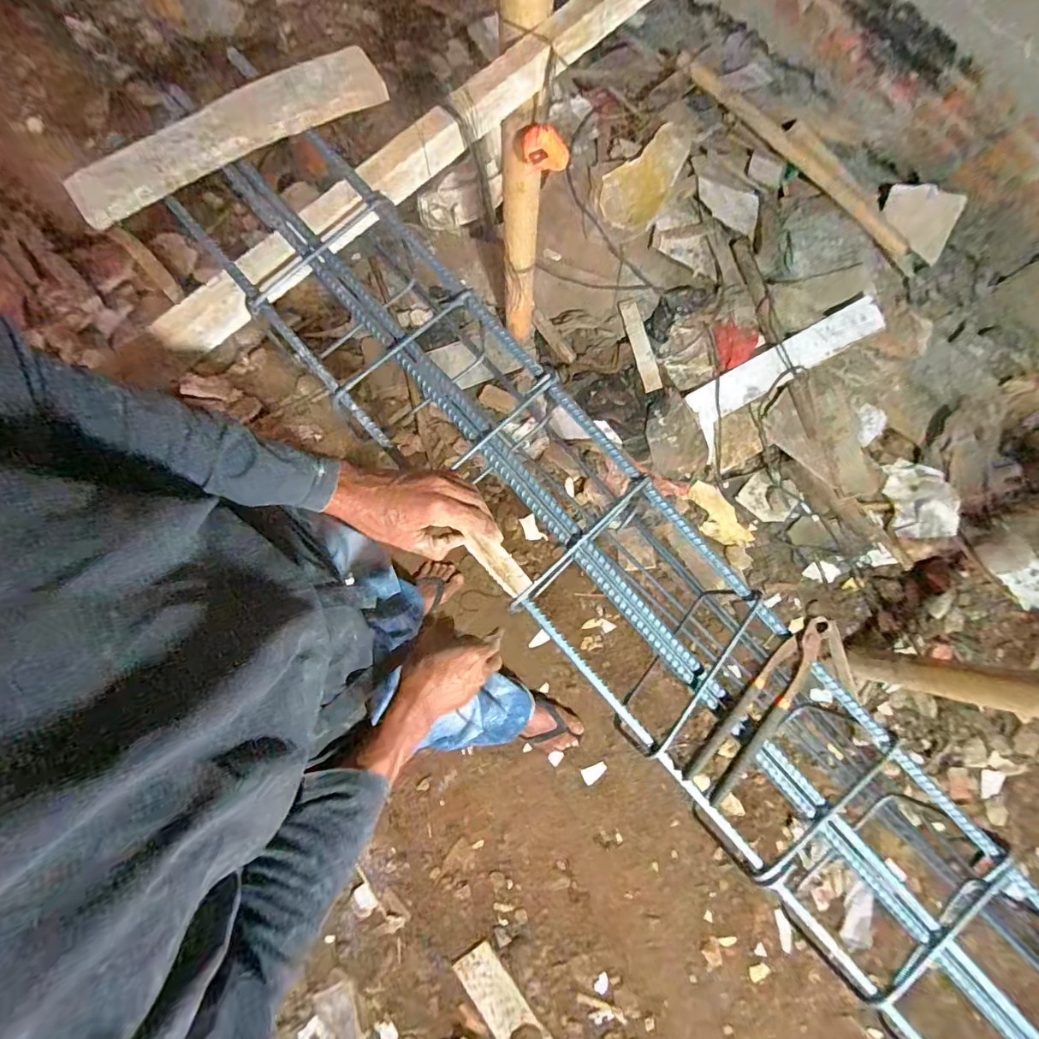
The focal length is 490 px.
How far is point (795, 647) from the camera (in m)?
0.491
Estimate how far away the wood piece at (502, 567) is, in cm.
51.7
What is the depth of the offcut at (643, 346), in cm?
136.4
